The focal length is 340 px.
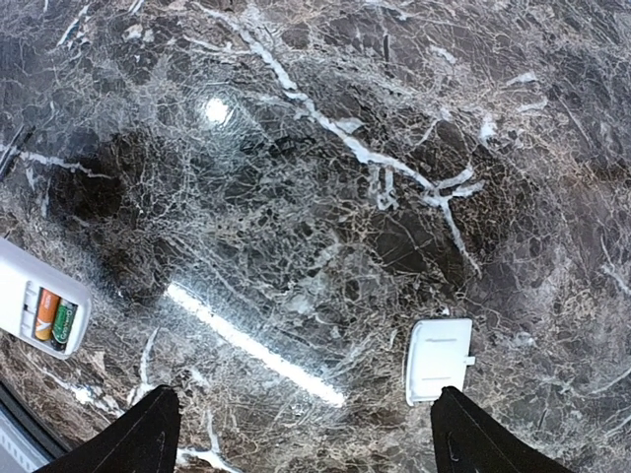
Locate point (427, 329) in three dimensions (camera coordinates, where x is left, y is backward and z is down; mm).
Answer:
(-64, -167, 49)

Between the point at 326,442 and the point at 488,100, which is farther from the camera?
the point at 326,442

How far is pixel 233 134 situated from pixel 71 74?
0.143 m

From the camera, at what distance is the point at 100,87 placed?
17.9 cm

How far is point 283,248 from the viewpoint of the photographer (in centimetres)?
17.3

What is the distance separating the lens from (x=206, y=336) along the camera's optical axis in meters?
0.183

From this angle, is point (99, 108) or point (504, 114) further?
point (99, 108)

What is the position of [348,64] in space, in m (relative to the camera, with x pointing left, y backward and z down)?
(-0.022, -0.161, -0.091)

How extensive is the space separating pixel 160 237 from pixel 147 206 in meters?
0.020

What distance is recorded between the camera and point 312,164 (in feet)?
0.551

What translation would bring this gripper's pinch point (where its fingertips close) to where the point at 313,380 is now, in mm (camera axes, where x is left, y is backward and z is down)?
(-4, -84, 28)

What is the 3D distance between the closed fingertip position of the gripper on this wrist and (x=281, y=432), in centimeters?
11.3

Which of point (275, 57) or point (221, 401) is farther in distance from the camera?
point (221, 401)

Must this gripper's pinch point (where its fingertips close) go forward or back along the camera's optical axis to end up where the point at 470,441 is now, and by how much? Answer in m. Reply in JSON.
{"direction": "back", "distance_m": 0.026}

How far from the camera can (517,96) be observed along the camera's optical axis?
0.495ft

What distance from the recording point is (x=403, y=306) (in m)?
0.168

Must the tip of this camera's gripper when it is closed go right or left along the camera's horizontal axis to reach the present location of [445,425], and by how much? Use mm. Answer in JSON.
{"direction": "right", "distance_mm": 41}

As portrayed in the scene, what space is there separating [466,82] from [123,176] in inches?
8.01

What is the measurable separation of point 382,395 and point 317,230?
0.328ft

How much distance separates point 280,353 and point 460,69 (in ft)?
0.604

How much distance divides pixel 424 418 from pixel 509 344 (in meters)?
0.066

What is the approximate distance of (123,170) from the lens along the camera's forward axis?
181 mm

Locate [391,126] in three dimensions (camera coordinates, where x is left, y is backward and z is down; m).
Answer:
(-0.044, -0.161, -0.056)

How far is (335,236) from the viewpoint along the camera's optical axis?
0.556 ft

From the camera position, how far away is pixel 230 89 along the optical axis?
170 mm
